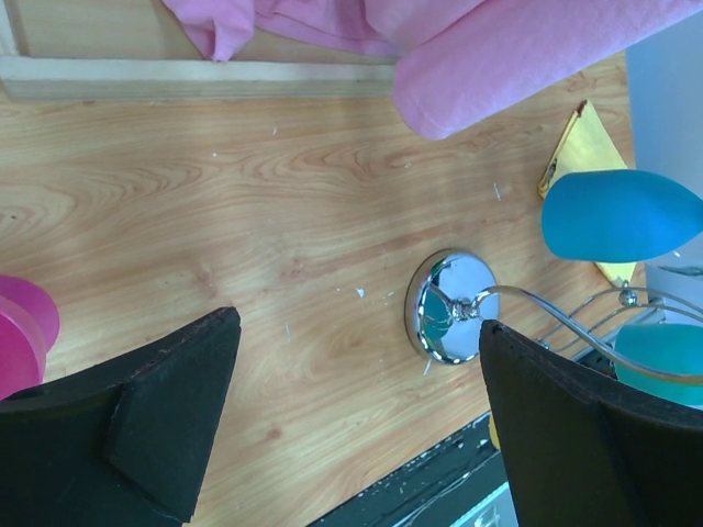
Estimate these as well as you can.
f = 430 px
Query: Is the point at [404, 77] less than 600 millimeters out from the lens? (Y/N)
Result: Y
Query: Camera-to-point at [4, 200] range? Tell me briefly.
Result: About 315 millimeters.
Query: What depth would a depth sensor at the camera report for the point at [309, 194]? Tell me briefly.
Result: The camera is 443 millimeters from the point at [309, 194].
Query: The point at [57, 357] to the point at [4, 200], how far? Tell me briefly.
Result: roughly 125 millimeters
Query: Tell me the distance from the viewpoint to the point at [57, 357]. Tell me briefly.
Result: Roughly 336 millimeters from the viewpoint.
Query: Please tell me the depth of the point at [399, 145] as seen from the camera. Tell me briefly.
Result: The point at [399, 145] sits about 499 millimeters away.
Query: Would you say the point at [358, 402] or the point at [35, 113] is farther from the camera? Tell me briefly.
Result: The point at [358, 402].
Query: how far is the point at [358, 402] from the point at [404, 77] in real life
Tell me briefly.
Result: About 341 millimeters, straight-line.
